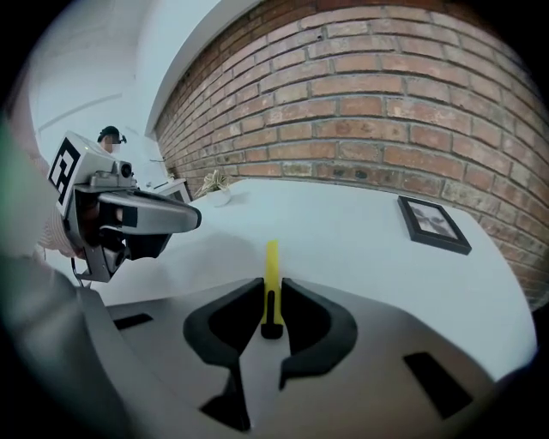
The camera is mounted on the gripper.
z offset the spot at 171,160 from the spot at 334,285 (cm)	96
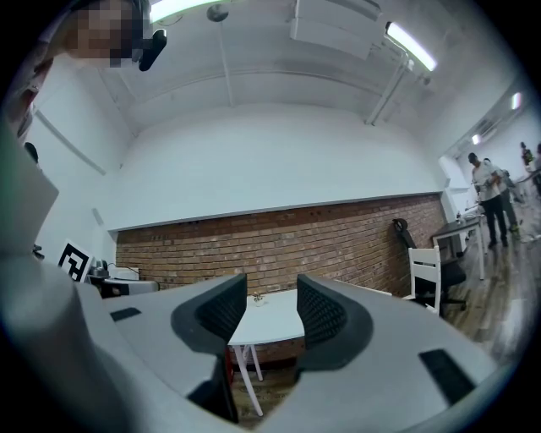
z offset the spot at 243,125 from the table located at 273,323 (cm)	86
